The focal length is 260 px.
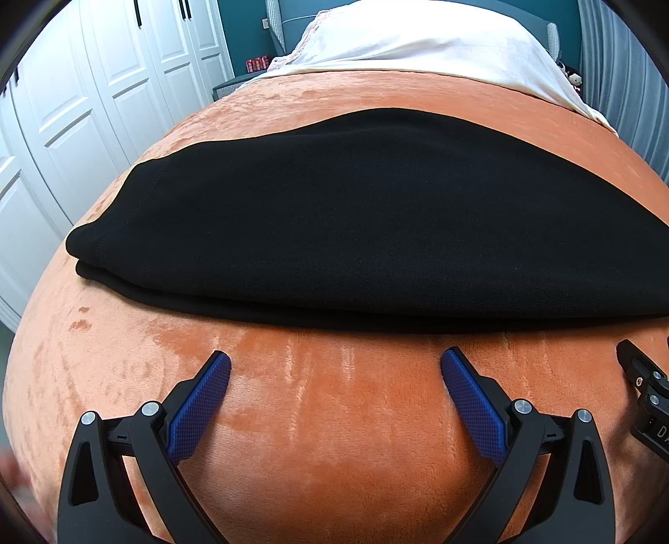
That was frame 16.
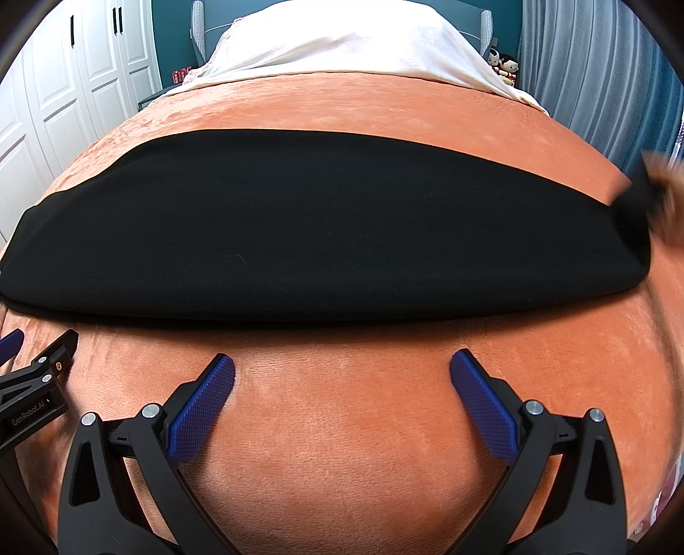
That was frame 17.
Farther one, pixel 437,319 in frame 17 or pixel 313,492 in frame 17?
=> pixel 437,319 in frame 17
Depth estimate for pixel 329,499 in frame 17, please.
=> 2.7 inches
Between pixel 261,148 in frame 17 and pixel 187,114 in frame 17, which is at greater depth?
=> pixel 187,114 in frame 17
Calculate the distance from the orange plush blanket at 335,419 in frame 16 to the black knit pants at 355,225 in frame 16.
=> 3.7 inches
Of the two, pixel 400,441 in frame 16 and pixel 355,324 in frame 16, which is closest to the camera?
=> pixel 400,441 in frame 16
